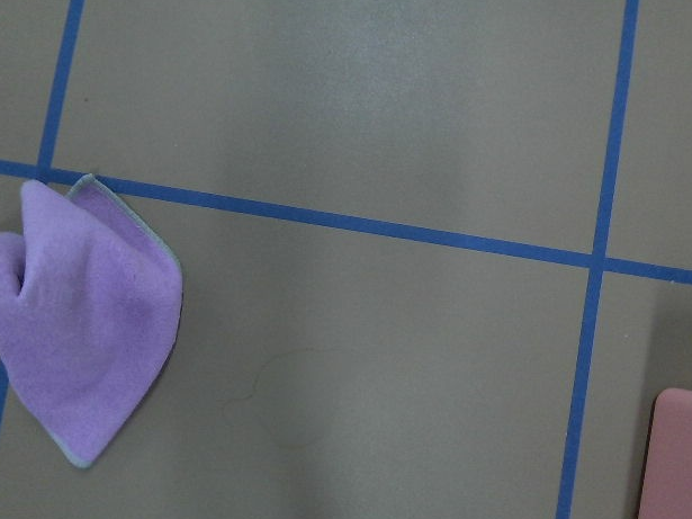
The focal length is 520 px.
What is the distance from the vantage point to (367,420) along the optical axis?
14.36 inches

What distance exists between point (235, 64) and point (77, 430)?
0.274 meters

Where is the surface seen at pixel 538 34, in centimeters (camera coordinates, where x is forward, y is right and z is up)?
(38.1, 14.1, 16.4)

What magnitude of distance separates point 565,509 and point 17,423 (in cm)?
38.7

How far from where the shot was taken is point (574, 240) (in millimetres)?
375

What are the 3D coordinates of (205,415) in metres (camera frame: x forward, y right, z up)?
(0.361, -0.098, -0.109)

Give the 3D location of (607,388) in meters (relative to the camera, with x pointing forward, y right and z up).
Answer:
(0.371, 0.186, -0.092)

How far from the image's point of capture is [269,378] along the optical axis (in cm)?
36.4

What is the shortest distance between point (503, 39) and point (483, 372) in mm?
241

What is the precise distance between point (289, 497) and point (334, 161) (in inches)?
9.34

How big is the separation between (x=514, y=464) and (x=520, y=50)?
0.297 metres

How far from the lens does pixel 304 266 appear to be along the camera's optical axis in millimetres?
368

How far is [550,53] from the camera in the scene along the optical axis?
38.1 cm

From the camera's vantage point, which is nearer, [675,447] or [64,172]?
[675,447]

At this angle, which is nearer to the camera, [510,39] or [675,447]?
[675,447]

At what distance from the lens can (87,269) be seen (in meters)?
0.308

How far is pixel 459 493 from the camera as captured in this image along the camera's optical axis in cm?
36.4

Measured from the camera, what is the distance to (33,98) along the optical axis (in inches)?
14.43

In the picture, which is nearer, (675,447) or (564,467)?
(675,447)

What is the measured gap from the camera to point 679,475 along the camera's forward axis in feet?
1.081

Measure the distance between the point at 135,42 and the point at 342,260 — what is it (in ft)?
0.705
